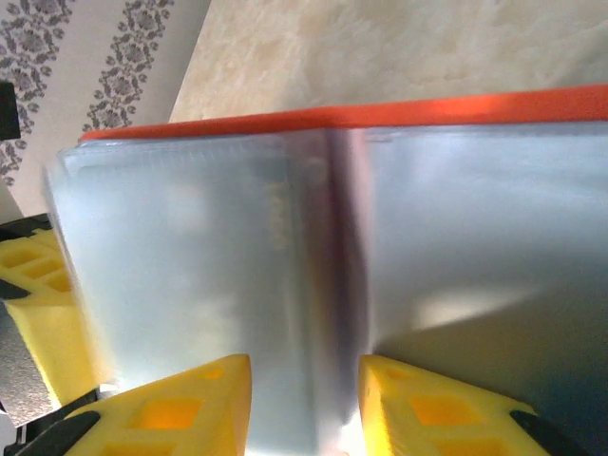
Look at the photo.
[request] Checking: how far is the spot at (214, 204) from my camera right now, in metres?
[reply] Roughly 0.083 metres.
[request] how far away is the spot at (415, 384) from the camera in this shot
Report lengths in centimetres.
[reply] Maybe 7.4 centimetres.
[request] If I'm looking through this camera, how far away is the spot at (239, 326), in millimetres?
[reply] Approximately 91 millimetres.
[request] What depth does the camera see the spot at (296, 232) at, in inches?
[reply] About 3.2 inches.
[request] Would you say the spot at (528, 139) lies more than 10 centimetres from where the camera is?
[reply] no
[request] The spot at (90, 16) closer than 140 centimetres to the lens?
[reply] yes
